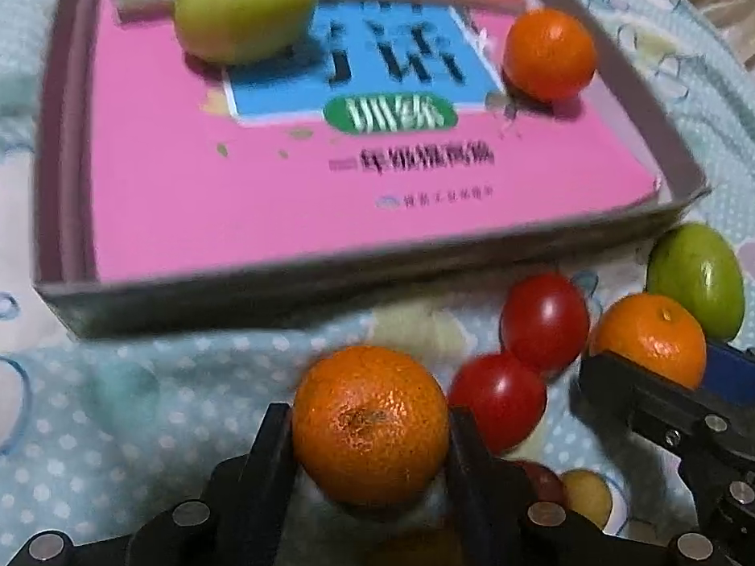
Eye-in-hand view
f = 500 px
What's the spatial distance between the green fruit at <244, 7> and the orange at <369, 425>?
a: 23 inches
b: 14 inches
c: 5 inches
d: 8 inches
c
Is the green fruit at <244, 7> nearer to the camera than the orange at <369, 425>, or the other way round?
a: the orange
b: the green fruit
a
